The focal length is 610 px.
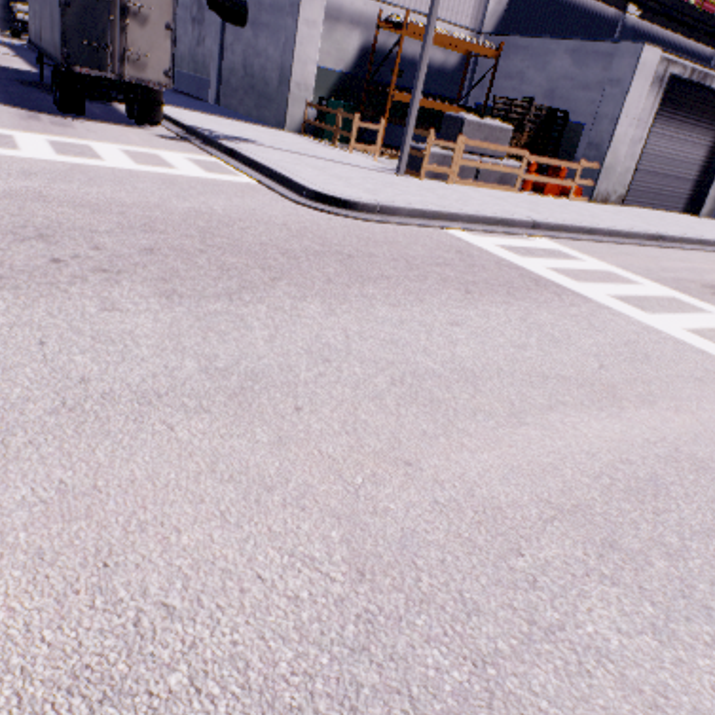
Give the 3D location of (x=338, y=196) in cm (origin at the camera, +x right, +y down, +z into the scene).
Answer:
(-35, -302, 1175)

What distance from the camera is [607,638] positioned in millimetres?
2852

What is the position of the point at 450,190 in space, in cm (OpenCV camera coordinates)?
(248, -438, 1637)

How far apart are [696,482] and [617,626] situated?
2044mm

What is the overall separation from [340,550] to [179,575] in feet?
2.65

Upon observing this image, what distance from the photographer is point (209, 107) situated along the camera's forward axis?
2710cm

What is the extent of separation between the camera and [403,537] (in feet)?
10.7

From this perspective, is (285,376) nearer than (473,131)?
Yes

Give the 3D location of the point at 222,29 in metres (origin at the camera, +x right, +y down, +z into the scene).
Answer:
(-5.96, -14.48, 28.11)

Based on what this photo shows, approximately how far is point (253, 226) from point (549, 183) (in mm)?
13667

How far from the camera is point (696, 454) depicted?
4.95 metres

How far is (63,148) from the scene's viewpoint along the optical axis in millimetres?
12296

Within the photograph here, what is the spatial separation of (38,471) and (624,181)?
74.9ft

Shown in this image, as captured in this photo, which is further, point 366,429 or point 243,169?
point 243,169

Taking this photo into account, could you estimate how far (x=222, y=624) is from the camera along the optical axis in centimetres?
253

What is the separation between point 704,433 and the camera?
17.6ft

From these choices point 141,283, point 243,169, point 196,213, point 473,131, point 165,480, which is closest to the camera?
point 165,480

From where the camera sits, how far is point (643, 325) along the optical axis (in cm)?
847

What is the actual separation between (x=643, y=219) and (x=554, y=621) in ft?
64.5

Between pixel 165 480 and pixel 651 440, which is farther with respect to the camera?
pixel 651 440

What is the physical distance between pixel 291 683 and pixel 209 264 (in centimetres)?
560

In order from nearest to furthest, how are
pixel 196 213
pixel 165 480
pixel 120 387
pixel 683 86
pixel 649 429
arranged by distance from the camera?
pixel 165 480 < pixel 120 387 < pixel 649 429 < pixel 196 213 < pixel 683 86

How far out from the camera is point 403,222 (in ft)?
38.9
